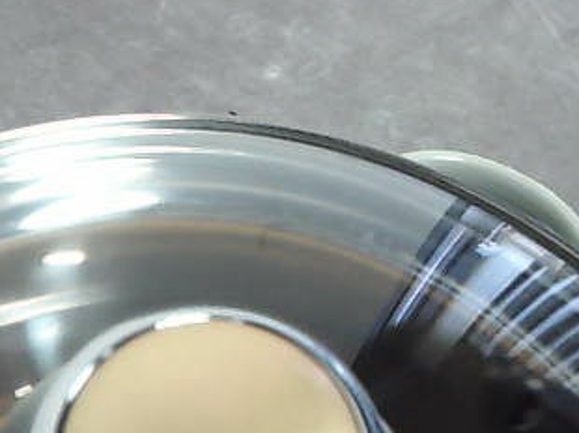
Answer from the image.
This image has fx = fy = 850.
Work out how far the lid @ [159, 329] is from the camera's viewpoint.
119mm
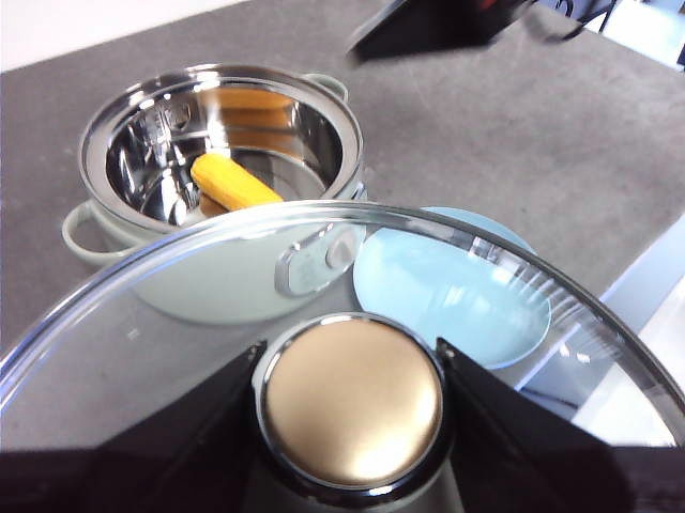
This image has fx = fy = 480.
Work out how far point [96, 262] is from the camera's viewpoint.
360mm
